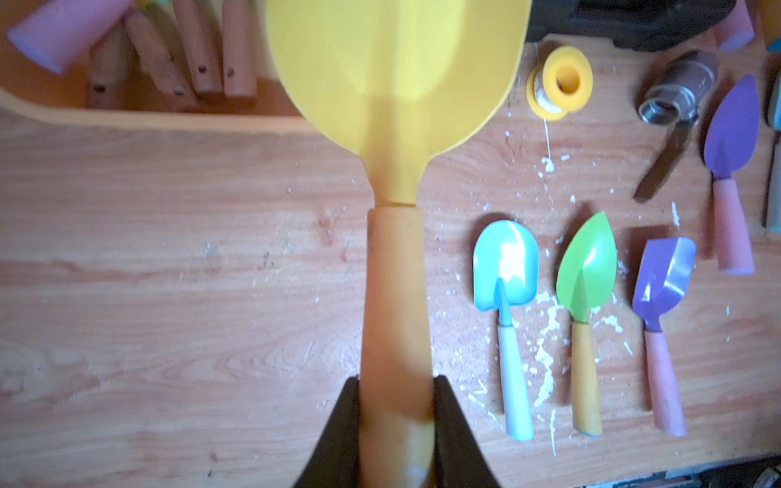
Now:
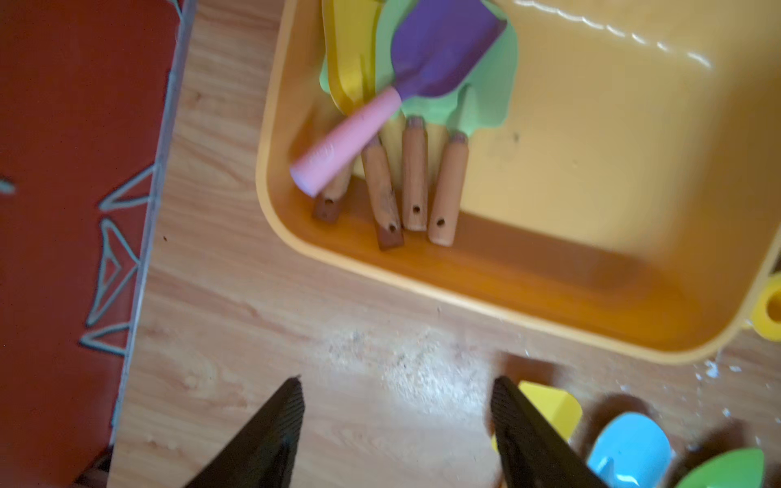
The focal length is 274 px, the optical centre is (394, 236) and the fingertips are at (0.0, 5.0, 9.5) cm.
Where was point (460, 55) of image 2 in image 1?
out of view
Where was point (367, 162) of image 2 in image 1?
[132, 34]
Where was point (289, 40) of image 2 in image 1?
out of view
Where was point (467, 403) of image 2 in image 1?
[351, 278]
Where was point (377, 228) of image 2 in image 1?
[163, 98]
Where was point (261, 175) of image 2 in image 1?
out of view
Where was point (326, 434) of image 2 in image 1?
[210, 375]
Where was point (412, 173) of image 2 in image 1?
[188, 35]
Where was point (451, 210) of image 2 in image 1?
[241, 60]
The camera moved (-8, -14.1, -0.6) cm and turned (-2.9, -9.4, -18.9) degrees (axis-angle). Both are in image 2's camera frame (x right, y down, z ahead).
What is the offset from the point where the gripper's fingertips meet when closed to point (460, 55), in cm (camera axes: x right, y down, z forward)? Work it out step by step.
Match in image 1: out of view, so can't triangulate
Depth ≈ 21.8 cm
Right of the camera ≈ 5.2 cm
Down from the camera ≈ -13.5 cm
Offset = (right, down, depth) - fingertips = (5.2, -13.5, 21.8) - (0.0, 5.0, 9.5) = (5.2, -18.5, 12.3) cm
Would closing now pinch that exact spot? no
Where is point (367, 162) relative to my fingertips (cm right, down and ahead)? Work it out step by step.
Match in image 1: (132, 34)
Lens distortion: small
Corrected for the turn = (132, 34) rotated by (2.9, 9.4, 18.9) degrees = (269, -27)
Shift in y = -27 - 162 = -189 px
Pixels from centre = -27 - 236 = -263 px
Depth = (focal length · move down - pixels from centre · move ahead) / shift = (274 · (-14.1) - (-263) · (-0.6)) / (-189) = (-3863.4 - 157.8) / (-189) = -4021.2 / (-189) = 21.3 cm
Right of the camera ≈ -2.1 cm
Down from the camera ≈ -5.3 cm
Offset = (right, down, depth) - fingertips = (-2.1, -5.3, 21.3) - (0.0, 5.0, 9.5) = (-2.1, -10.3, 11.8) cm
Would closing now pinch that exact spot? no
